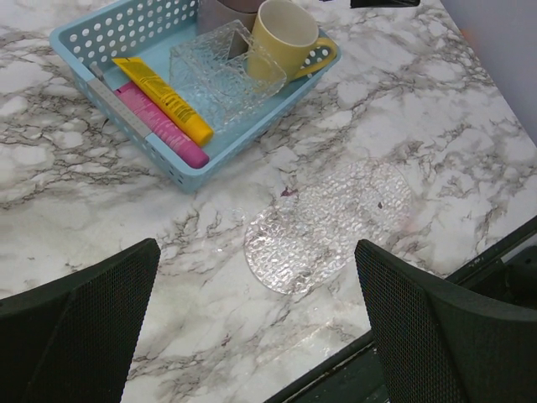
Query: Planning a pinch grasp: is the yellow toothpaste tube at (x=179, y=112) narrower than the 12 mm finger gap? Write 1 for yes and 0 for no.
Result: 0
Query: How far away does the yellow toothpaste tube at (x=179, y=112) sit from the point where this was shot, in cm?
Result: approximately 40.2 cm
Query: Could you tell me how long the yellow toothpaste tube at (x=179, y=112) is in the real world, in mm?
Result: approximately 153 mm
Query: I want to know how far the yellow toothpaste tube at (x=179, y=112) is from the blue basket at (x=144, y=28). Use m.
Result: approximately 0.124 m
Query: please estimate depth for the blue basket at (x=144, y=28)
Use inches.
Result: approximately 16.4 in
